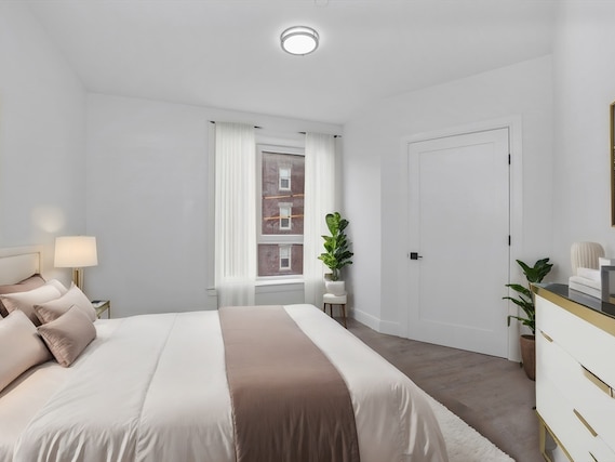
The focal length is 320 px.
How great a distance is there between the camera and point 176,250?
3.87 metres

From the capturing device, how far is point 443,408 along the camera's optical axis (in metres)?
2.30

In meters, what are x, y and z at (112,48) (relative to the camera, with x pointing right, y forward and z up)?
(-1.68, 2.72, 1.58)

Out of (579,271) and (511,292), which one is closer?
(579,271)

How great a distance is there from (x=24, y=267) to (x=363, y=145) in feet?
12.2

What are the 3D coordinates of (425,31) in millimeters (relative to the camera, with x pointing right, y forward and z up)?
(931, 2615, 1582)

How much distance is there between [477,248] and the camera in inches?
133

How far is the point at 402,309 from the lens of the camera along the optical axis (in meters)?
3.83

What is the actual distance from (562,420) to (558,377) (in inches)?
7.3

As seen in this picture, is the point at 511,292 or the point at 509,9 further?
the point at 511,292

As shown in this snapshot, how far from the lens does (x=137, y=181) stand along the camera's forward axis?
3713mm

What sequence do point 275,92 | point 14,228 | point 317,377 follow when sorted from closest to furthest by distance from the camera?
1. point 317,377
2. point 14,228
3. point 275,92

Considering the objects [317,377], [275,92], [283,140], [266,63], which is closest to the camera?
[317,377]

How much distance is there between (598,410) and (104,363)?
6.98 feet

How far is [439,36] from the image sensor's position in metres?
2.68

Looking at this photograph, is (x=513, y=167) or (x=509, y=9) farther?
(x=513, y=167)

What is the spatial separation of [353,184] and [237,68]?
85.1 inches

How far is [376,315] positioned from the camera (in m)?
4.08

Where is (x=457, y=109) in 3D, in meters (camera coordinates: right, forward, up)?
(1.56, 3.45, 1.27)

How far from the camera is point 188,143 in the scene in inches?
155

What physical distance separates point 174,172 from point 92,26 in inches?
66.3

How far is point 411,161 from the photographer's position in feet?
12.3

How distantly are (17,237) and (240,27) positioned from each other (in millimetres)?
2226
